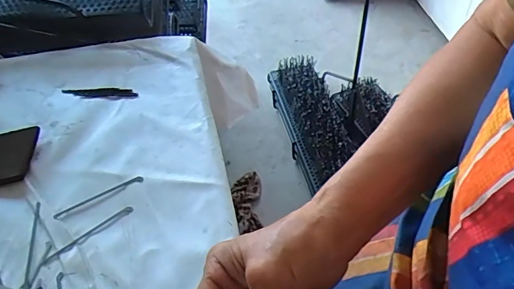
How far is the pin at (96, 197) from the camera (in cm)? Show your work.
Endpoints: (52, 216), (143, 177)
Actual size ≈ 12.0 cm
Size in pixels = √((143 - 52)² + (216 - 177)²) = 99 px
Focal length ≈ 430 px
Depth = focal length × actual size / size in pixels = 430 × 12.0 / 99 = 52.1 cm
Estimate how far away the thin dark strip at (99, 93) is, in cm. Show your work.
Endpoints: (62, 92), (137, 93)
Actual size ≈ 11.6 cm
Size in pixels = √((137 - 62)² + (93 - 92)²) = 75 px
Depth = focal length × actual size / size in pixels = 430 × 11.6 / 75 = 66.5 cm
